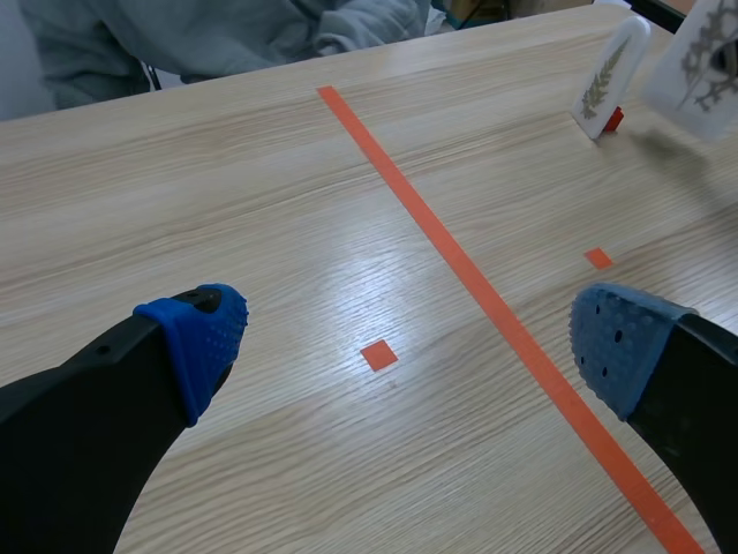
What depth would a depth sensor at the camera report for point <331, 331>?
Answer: 33.6 centimeters
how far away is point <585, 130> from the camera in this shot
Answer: 48.5 centimeters
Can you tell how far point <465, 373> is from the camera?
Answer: 32.2 centimeters
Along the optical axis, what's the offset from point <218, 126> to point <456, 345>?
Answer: -12.5 centimeters
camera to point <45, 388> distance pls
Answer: 6.4 centimeters
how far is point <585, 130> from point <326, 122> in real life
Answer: 27.7 centimeters
